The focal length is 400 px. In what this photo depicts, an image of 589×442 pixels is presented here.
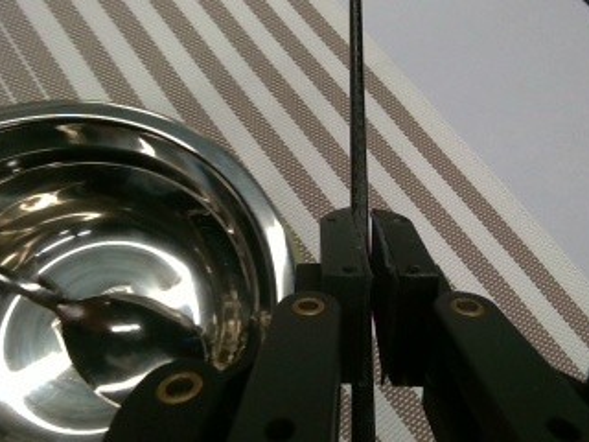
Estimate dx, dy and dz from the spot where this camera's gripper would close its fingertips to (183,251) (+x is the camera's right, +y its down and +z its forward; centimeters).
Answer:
(-6.3, 0.6, 5.1)

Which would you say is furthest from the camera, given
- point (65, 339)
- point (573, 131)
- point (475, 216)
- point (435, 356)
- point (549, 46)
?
point (549, 46)

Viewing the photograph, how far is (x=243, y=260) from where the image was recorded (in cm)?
13.7

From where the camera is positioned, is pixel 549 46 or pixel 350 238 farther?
pixel 549 46

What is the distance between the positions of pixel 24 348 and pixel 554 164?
25.7 centimetres

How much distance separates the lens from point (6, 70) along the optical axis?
0.20 m

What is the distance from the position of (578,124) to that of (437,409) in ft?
0.73

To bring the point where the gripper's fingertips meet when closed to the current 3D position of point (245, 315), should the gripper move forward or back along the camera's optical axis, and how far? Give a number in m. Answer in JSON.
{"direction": "forward", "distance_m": 0.026}

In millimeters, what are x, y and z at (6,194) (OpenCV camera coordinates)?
(-98, -9, 143)

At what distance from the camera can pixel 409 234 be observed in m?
0.09

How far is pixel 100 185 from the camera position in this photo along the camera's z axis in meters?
0.15

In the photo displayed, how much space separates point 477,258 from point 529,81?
0.402 feet

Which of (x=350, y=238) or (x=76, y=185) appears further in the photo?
(x=76, y=185)

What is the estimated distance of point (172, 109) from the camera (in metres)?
0.20

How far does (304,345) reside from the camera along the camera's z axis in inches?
2.40

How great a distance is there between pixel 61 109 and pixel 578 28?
11.88 inches

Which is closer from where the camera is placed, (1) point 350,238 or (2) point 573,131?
(1) point 350,238

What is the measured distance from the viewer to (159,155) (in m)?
0.14

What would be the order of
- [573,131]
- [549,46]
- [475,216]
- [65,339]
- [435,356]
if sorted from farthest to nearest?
[549,46], [573,131], [475,216], [65,339], [435,356]

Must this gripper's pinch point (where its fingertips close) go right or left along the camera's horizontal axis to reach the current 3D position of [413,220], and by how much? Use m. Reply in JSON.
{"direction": "right", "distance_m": 0.037}

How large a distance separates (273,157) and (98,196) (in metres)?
0.08

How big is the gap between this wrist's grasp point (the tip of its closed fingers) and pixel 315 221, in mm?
72

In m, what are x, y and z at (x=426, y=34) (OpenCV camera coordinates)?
(0.079, -0.112, 0.232)

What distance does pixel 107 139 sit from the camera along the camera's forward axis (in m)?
0.14

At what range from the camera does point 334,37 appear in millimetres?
224

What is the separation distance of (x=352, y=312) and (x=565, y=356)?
14.9 cm

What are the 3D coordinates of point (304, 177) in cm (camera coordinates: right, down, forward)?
(0.5, -2.1, 19.0)
